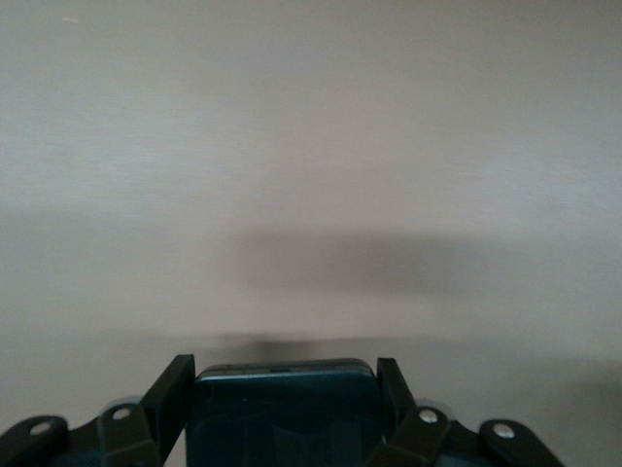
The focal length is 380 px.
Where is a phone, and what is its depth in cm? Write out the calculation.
Position in the image: (298, 413)
Endpoints: (189, 413), (380, 413)
Apparent size = 380 - 189 = 191 px
True size ≈ 6.9 cm
Distance from the camera = focal length * true size / apparent size = 380 * 6.9 / 191 = 13.7 cm
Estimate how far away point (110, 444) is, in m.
0.097
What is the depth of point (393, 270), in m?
0.200
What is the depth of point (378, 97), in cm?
19.3
